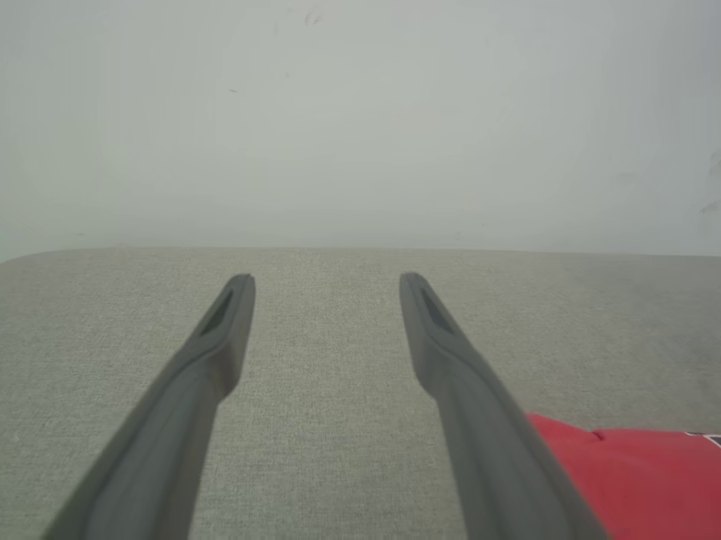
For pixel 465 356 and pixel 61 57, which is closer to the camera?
pixel 465 356

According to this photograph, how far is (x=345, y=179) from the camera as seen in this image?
580 millimetres

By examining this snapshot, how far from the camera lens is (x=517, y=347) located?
319 millimetres

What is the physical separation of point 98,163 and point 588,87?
0.75 m

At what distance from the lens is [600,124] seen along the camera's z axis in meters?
0.58

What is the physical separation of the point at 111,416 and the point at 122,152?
0.44 metres

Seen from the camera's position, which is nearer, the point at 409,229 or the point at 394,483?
the point at 394,483

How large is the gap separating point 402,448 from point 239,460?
0.10 meters

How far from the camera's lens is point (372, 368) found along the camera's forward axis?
0.941ft

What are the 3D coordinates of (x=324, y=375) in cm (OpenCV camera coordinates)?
(-2.8, 7.9, 27.8)

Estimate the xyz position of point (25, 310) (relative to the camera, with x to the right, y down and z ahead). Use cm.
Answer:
(-31.1, 3.9, 31.7)

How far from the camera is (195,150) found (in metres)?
0.53

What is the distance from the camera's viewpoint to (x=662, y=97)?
0.57 m

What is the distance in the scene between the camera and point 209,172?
1.804 ft

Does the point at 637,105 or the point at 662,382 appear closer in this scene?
the point at 662,382

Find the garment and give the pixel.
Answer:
[672,479]

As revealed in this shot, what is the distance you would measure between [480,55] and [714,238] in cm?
61.4

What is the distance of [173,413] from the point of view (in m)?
0.06
